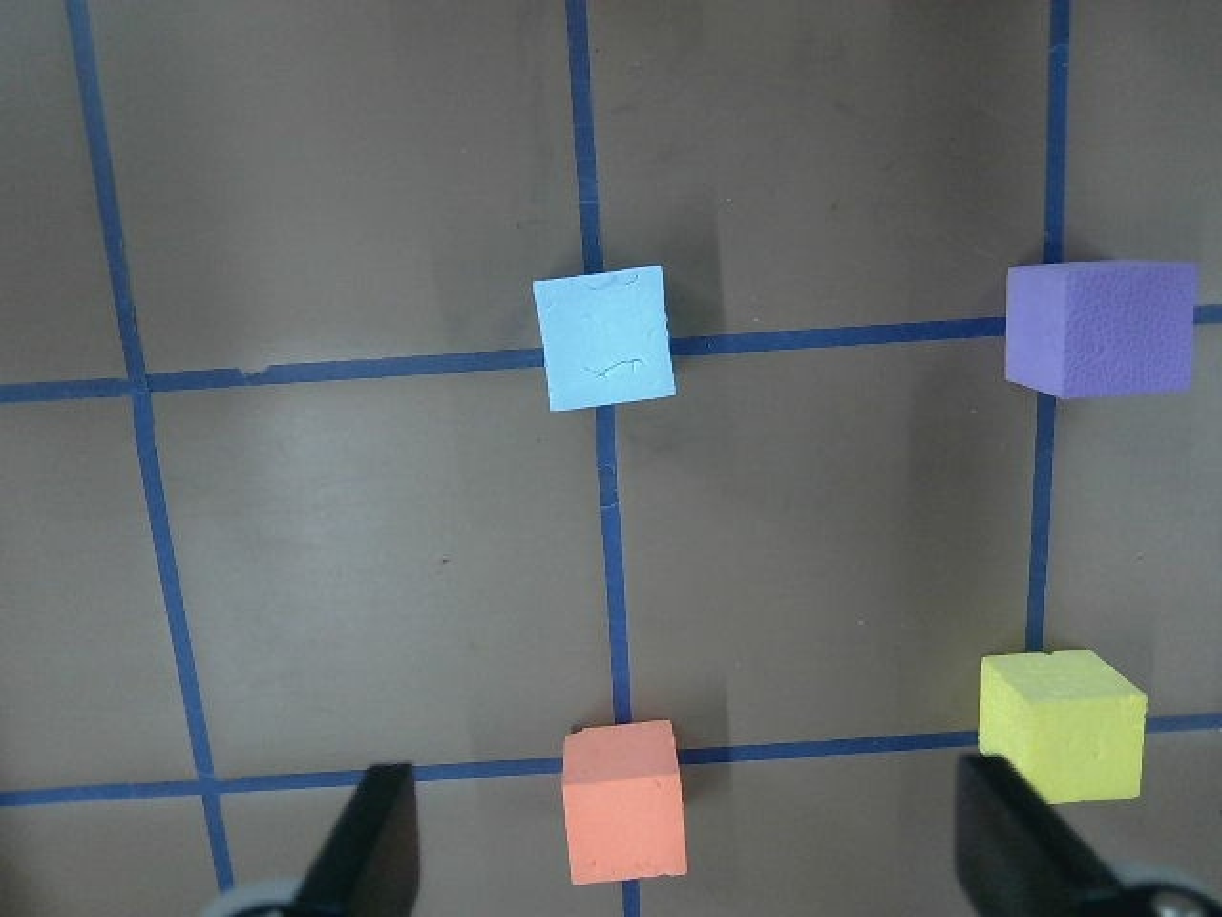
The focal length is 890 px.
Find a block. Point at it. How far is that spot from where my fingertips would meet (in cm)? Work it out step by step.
Where the fingertips would meet: at (680, 780), depth ≈ 16.0 cm
Block: at (621, 768), depth ≈ 46.3 cm
Forward = object depth - fingertip depth = 46.3 - 16.0 = 30.3 cm
Right of the fingertips ≈ -0.8 cm
Down from the fingertips ≈ 10.3 cm
Straight-line distance = √(forward² + right² + down²) = √(30.3² + (-0.8)² + 10.3²) = 32.0 cm
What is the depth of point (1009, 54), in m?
0.438
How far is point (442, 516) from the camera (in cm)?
48.3
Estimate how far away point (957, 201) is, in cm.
45.2
